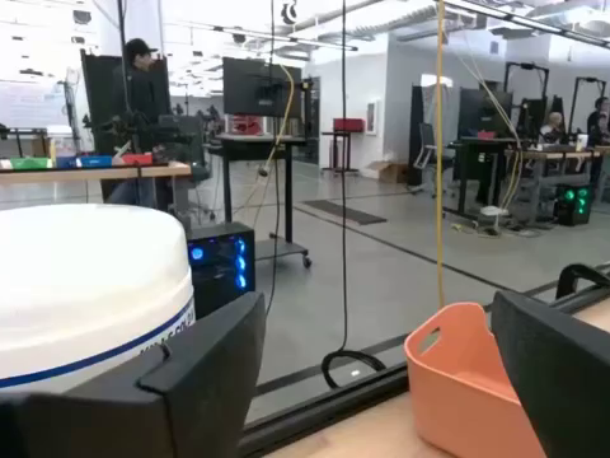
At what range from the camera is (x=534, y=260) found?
11.895 feet

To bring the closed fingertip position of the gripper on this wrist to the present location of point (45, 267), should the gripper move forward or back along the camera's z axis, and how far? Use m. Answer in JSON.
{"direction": "forward", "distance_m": 0.031}

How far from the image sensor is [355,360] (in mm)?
2023

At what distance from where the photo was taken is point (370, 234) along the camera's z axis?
423.4 cm

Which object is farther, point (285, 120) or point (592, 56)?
point (592, 56)

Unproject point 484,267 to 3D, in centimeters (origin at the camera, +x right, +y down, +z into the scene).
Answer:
(157.4, 34.0, 346.8)

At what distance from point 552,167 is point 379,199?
2.240 meters

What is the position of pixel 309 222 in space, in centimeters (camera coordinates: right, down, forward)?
(6.2, -7.7, 470.5)

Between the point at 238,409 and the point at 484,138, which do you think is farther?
the point at 484,138

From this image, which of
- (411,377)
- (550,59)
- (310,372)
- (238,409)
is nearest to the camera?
(238,409)

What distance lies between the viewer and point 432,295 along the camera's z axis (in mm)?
2850

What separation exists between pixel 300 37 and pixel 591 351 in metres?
6.056

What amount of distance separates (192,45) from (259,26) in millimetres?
877

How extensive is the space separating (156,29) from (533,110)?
4.225m

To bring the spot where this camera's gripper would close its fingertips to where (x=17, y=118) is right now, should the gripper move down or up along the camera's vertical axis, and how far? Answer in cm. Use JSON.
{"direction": "up", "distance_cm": 66.6}

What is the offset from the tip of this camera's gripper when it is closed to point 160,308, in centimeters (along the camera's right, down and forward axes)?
(-7.4, 1.0, 5.4)

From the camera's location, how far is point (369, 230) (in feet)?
14.380

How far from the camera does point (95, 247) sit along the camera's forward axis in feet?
0.516

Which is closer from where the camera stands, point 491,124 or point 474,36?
point 491,124

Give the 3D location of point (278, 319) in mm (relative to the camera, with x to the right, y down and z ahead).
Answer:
(-150, 546, 2487)

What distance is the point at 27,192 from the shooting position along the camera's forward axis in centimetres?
400.9

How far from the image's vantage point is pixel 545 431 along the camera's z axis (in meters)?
0.079

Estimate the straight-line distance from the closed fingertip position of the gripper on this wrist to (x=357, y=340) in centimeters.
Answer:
227.3

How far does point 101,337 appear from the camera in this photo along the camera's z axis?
0.140 metres

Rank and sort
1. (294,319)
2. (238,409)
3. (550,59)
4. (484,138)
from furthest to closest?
(550,59) → (484,138) → (294,319) → (238,409)

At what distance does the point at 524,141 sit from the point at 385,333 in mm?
3520

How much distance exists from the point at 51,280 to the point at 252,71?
2.758 metres
